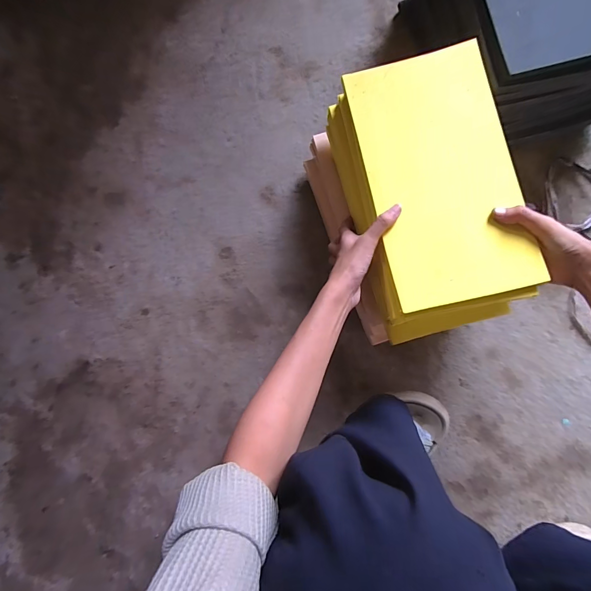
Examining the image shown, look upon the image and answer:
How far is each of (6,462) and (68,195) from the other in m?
0.472

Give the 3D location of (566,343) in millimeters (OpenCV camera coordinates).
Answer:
(406, 71, 503)

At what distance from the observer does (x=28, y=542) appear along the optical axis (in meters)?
0.565

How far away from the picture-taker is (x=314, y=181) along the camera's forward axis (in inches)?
20.32

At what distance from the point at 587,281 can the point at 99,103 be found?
0.768 metres

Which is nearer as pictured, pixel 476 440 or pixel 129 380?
pixel 476 440

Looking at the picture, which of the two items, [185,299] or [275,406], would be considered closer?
[275,406]

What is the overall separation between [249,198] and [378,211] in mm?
262

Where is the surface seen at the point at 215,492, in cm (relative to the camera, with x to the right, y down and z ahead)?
(-6.2, 15.2, 25.9)

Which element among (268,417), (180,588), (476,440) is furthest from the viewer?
(476,440)

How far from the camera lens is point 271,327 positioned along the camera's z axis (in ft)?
1.772

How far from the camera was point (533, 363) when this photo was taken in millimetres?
506

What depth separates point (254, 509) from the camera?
0.827 ft

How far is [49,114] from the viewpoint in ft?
2.016

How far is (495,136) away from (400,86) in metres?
0.121

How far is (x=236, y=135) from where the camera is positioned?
57.0 cm

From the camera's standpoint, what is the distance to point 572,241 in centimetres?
34.0

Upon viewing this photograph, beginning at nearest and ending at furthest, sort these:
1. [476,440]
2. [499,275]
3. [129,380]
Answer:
[499,275] < [476,440] < [129,380]

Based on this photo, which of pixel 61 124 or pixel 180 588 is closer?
pixel 180 588

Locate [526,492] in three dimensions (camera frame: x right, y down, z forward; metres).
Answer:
(0.346, 0.295, 0.505)

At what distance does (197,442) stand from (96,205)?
44.1 cm

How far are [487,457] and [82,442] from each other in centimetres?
66.1

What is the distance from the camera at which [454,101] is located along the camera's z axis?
0.384m
